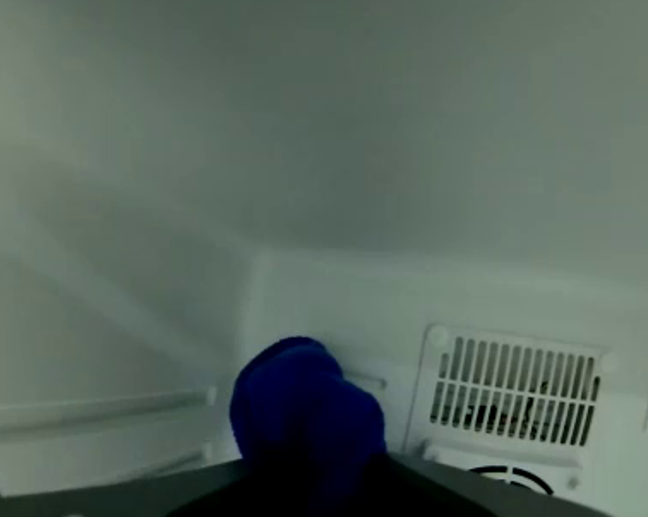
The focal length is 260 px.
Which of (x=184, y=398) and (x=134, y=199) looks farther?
(x=184, y=398)

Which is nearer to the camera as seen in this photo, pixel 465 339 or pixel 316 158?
pixel 316 158

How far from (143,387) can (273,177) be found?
117 millimetres

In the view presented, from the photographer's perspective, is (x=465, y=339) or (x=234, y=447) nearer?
(x=465, y=339)

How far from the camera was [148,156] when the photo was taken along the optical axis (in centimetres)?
8.0

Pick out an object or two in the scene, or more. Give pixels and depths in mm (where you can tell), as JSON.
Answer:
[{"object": "bunched blue cloth", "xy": [300, 404]}, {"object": "vent grille", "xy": [516, 391], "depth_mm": 95}]

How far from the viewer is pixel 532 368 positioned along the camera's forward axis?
9.6 centimetres

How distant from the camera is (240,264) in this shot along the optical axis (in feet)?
0.550

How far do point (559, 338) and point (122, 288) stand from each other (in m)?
0.211

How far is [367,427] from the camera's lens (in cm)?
8.8

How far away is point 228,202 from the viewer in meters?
0.113

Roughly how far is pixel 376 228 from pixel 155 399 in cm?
14.2

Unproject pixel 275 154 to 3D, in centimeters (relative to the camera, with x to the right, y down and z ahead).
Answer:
(-1.5, -3.1, 7.9)

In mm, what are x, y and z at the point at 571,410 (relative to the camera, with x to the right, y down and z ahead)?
(124, 67, 81)

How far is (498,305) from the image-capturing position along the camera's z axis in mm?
113

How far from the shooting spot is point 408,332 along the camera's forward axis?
12.7 cm

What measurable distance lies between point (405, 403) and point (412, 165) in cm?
11.0

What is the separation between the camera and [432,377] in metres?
0.114
